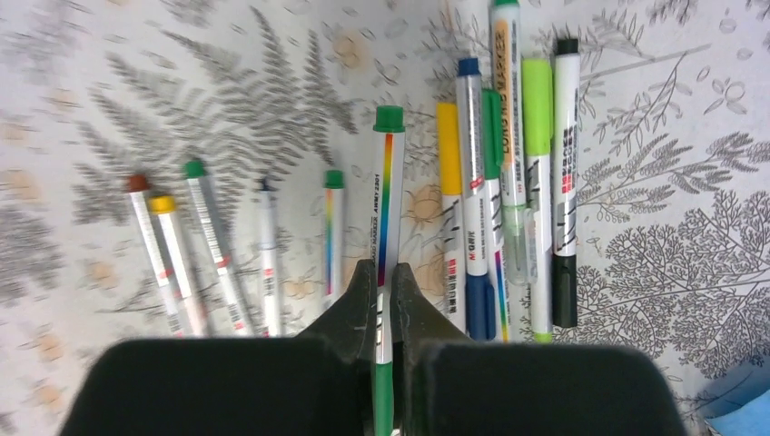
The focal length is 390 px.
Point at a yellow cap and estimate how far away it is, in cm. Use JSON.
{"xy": [450, 176], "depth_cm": 18.2}
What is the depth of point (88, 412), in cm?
3.1
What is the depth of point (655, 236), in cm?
19.8
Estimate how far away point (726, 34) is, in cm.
17.2
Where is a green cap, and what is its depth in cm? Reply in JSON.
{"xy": [490, 97], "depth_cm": 17.1}
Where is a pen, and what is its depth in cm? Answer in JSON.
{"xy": [567, 54], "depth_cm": 16.9}
